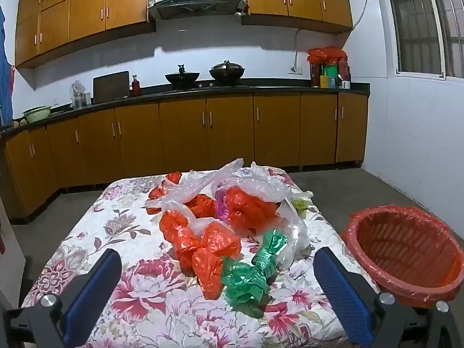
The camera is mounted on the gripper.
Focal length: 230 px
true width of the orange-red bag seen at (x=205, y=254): 36 millimeters
